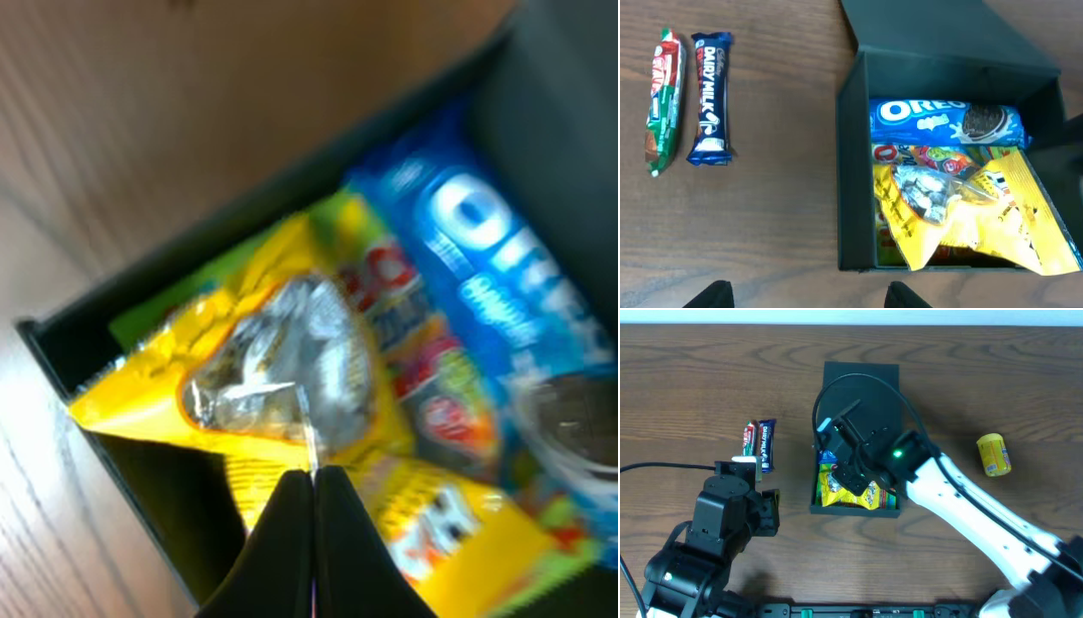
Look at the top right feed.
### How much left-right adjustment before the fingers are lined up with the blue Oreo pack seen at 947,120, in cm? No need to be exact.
13cm right, approximately.

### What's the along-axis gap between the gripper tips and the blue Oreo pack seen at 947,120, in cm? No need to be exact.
The blue Oreo pack seen at 947,120: 23cm.

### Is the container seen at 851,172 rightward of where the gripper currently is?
yes

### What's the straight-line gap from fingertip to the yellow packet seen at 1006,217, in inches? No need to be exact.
Estimated at 10in.

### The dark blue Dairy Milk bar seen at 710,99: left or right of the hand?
It's left for the dark blue Dairy Milk bar seen at 710,99.

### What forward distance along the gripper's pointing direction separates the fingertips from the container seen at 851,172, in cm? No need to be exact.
Roughly 19cm.

